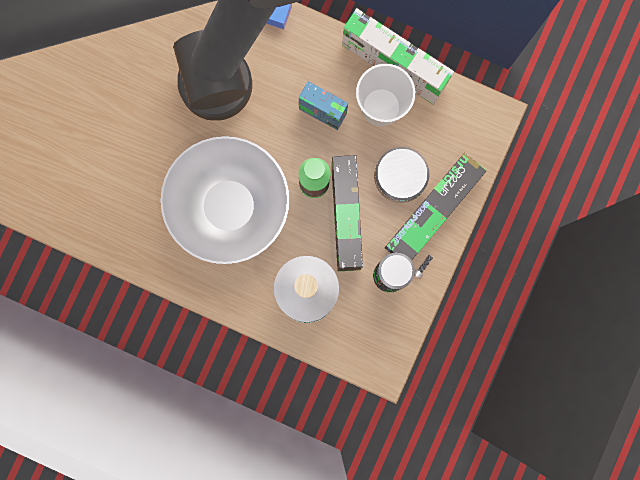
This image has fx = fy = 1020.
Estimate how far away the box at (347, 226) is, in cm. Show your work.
Actual size ~ 17.2 cm
Endpoints: (343, 156), (350, 270)
Apparent size = sqrt((350 - 343)**2 + (270 - 156)**2) = 114 px
Distance from the camera = focal length * actual size / apparent size = 1020 * 17.2 / 114 = 153.9 cm
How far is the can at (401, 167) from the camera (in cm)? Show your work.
Actual size ~ 8.6 cm
Endpoints: (401, 147), (401, 202)
Apparent size = 202 - 147 = 55 px
Distance from the camera = focal length * actual size / apparent size = 1020 * 8.6 / 55 = 159.5 cm
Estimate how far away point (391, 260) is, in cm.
148.4
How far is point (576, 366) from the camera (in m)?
1.79
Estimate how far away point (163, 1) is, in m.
1.14
